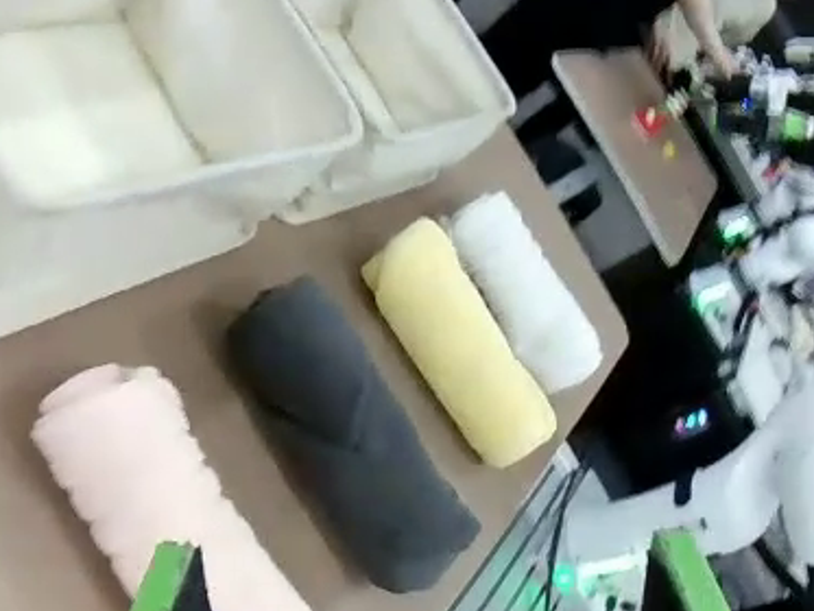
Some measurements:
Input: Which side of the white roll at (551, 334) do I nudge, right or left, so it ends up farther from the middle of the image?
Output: left
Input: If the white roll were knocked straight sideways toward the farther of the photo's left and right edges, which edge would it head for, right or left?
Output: left
